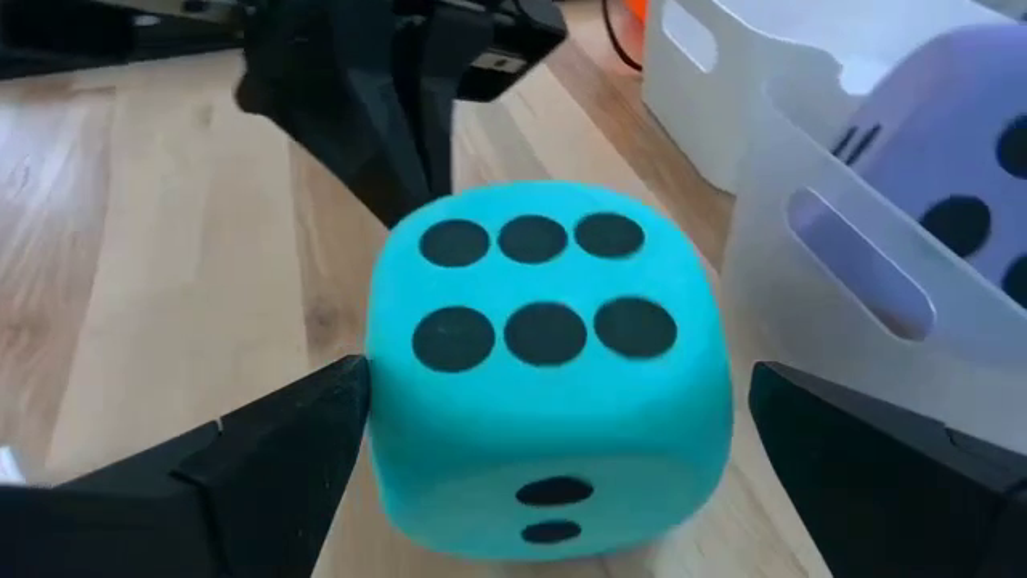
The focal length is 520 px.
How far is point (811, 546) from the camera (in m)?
0.156
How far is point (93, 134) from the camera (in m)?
0.309
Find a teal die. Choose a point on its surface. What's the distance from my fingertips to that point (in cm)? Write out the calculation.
Where the fingertips would meet: at (565, 380), depth ≈ 10.9 cm
Teal die: at (551, 382), depth ≈ 9.8 cm
Forward = object depth − fingertip depth = 9.8 − 10.9 = -1.1 cm
Right of the fingertips ≈ -0.4 cm
Down from the fingertips ≈ -0.1 cm
Total distance = √(forward² + right² + down²) = √((-1.1)² + (-0.4)² + (-0.1)²) = 1.2 cm
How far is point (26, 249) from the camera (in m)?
0.243
